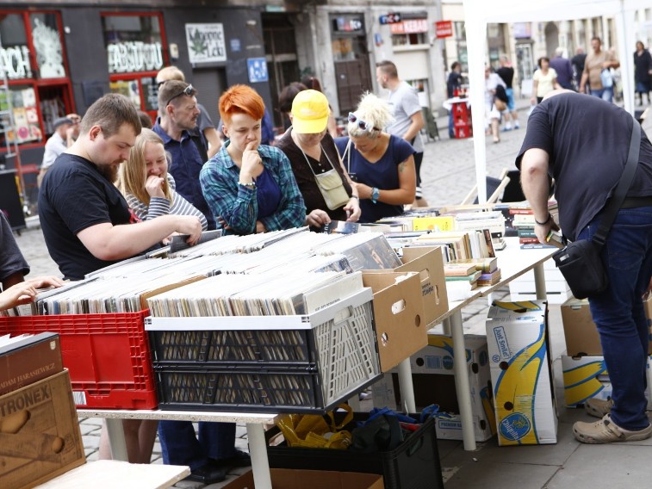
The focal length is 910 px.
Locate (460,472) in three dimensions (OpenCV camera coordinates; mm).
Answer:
(618, 1048, 4199)

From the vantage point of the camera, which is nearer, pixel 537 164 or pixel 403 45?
pixel 537 164

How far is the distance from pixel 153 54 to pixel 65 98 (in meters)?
3.02

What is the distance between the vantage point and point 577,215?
406 cm

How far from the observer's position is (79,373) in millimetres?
3125

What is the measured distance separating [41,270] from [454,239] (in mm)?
7435

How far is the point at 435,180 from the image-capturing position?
14275 mm

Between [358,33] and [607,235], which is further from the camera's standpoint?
[358,33]

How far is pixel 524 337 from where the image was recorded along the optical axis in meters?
4.41

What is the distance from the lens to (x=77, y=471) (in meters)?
2.57

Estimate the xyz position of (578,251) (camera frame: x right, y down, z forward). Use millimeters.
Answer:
(1084, 31, 3917)

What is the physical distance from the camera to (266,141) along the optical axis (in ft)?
35.1

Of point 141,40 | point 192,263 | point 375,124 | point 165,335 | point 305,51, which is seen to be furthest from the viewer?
point 305,51

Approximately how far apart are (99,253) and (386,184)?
277 centimetres

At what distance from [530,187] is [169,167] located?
243 centimetres

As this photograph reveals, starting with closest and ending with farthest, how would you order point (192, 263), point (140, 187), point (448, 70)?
point (192, 263)
point (140, 187)
point (448, 70)

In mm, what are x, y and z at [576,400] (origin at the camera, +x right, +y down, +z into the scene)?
(1310, 817, 4764)

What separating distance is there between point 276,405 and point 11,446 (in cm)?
79

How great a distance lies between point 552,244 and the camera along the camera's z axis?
179 inches

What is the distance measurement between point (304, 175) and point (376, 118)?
68cm

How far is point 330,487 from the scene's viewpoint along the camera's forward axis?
3475 mm

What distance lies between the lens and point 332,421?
376cm

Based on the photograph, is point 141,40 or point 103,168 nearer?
point 103,168
